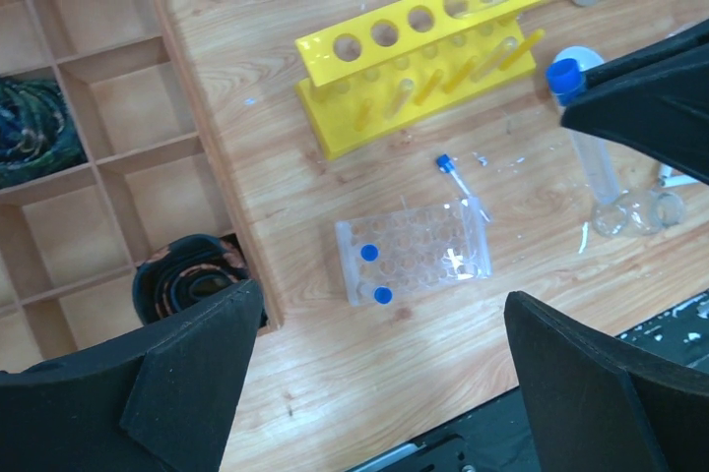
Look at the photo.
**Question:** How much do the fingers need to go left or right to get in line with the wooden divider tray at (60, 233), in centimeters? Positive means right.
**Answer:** -27.9

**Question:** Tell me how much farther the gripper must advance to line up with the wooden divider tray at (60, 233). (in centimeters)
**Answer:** 14.9

